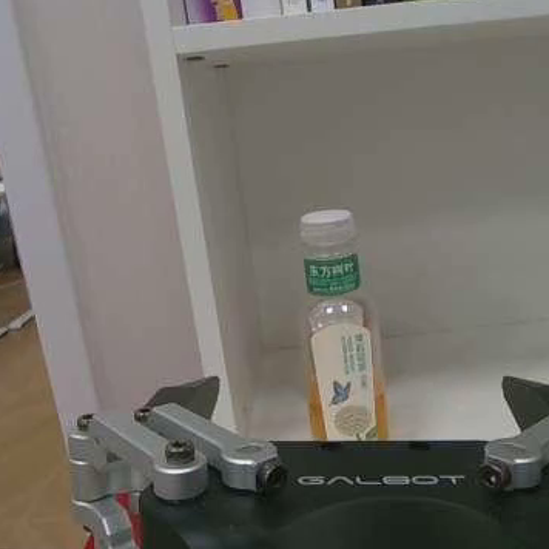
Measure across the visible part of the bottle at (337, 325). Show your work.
True size ≈ 5.4 cm
Edges: (304, 329), (376, 322)
Apparent size = √((376 − 304)² + (329 − 322)²) = 72 px
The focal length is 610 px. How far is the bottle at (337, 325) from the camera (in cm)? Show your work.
Distance = focal length × true size / apparent size = 610 × 5.4 / 72 = 45.8 cm
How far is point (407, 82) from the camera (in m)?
0.66
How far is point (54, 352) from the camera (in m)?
0.72
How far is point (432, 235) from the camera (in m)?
0.70
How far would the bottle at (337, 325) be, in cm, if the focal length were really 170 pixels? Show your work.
Distance = focal length × true size / apparent size = 170 × 5.4 / 72 = 12.8 cm
